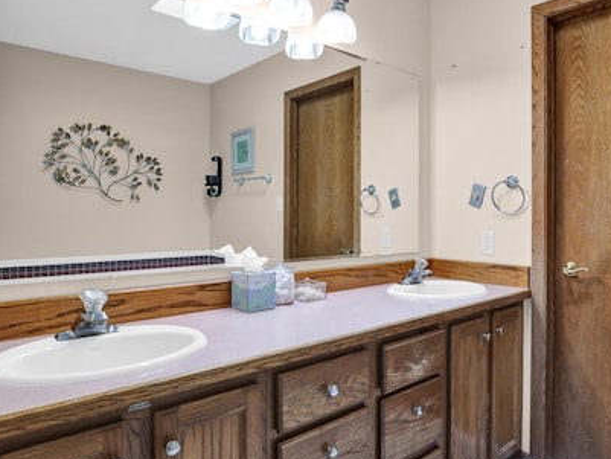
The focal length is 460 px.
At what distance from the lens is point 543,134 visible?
1900 mm

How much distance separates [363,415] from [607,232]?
1.29 metres

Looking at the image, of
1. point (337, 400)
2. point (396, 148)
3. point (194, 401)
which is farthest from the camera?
point (396, 148)

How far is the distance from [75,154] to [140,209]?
0.25 meters

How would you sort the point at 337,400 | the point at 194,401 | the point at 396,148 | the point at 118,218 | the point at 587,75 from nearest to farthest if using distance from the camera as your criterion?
the point at 194,401
the point at 337,400
the point at 118,218
the point at 587,75
the point at 396,148

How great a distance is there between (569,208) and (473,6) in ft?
3.61

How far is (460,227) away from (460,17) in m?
1.07

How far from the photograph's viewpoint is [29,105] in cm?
139

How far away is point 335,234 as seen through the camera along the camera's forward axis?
208cm

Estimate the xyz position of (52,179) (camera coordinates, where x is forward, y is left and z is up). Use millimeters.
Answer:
(1438, 742, 151)

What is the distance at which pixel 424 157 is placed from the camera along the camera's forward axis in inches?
94.1

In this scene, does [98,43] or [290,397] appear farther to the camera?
[98,43]

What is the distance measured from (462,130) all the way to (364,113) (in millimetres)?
518

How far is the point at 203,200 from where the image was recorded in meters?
1.71

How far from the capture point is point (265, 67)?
1826 millimetres

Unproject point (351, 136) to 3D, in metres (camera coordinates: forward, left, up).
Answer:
(2.12, -0.22, 0.43)

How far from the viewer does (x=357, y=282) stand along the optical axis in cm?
209

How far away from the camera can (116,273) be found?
149 cm

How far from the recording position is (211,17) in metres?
1.64

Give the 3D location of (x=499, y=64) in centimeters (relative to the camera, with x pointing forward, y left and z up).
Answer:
(208, -92, 78)

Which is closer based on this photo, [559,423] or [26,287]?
[26,287]

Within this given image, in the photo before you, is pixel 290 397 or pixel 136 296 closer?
pixel 290 397

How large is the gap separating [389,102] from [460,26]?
0.55 m
